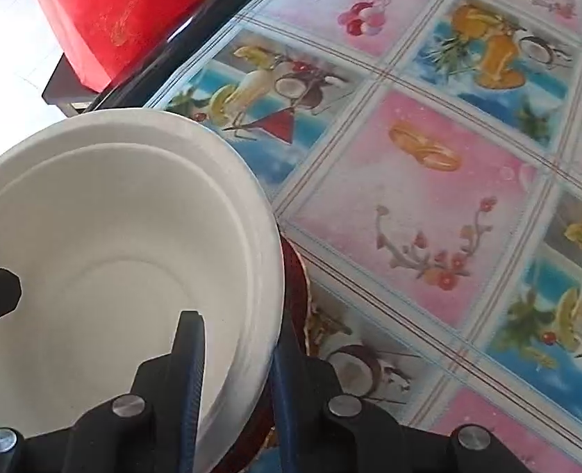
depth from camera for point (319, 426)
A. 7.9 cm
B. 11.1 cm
A
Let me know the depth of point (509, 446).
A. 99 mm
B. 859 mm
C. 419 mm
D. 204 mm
D
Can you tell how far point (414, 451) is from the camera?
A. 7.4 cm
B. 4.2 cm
A
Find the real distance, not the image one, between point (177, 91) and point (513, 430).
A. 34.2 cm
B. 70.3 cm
A
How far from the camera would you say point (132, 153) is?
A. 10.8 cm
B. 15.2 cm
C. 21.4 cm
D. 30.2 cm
B
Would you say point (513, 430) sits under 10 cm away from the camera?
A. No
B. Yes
A
